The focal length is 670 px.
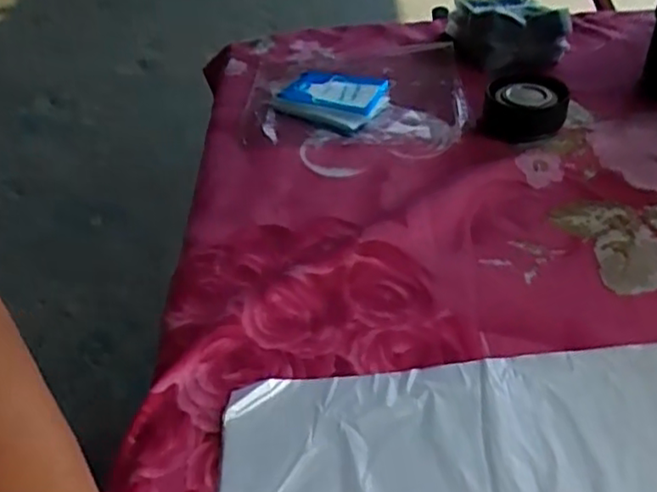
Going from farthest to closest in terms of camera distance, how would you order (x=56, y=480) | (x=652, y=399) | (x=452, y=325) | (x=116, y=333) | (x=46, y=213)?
(x=46, y=213), (x=116, y=333), (x=452, y=325), (x=652, y=399), (x=56, y=480)

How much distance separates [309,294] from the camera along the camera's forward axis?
1.426ft

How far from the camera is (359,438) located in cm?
35.4

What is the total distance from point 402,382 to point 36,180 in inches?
54.52

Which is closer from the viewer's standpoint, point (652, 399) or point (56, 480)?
point (56, 480)

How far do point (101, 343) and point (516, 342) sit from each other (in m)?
0.879

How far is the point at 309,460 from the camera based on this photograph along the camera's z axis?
1.146ft

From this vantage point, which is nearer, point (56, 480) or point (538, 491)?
point (56, 480)

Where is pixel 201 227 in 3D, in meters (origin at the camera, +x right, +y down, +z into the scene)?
(-0.096, -0.014, 0.509)

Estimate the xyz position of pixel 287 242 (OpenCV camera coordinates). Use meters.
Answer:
(-0.029, -0.003, 0.478)

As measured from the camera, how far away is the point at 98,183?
4.974 ft

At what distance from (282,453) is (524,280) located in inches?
7.56

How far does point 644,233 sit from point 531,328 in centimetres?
12.3

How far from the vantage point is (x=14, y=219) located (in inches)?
60.06

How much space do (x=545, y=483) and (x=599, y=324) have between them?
11.3 centimetres

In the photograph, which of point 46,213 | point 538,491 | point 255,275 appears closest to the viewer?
point 538,491

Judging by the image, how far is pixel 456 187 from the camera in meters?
0.502

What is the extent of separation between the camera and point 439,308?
1.378 ft

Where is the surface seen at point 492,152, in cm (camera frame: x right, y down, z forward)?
(12.8, -7.3, 52.7)

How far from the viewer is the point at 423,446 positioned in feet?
1.147

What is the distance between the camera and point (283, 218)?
496 mm

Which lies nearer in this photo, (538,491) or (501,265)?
(538,491)

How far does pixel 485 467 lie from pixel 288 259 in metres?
0.195
